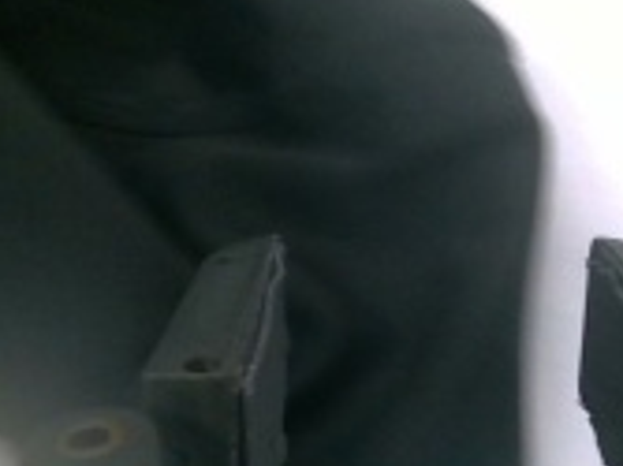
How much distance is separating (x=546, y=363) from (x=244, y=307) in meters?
0.075

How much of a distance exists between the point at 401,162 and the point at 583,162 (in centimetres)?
4.7

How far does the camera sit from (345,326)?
134mm

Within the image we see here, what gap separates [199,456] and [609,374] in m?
0.046

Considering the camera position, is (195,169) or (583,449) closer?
(583,449)

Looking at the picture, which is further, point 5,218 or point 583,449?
point 5,218

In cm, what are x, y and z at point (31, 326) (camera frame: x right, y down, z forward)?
(-4.8, 1.6, 14.2)

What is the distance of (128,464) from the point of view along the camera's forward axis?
0.066 metres

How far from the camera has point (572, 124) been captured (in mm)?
185

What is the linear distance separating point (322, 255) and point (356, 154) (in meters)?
0.025

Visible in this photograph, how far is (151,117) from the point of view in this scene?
6.90 inches

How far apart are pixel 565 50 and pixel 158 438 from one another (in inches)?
6.51

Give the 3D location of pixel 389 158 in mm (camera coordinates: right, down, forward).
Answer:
(16, -15, 160)

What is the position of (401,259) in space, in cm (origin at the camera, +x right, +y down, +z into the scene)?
(1.6, 0.5, 14.4)

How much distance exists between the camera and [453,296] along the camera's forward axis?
13.8 cm

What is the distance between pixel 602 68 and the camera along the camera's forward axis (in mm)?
197

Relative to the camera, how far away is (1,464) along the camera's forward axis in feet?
0.421

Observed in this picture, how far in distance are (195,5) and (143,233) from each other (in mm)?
60

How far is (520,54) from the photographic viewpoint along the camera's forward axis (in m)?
0.200

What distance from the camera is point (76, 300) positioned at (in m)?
0.145
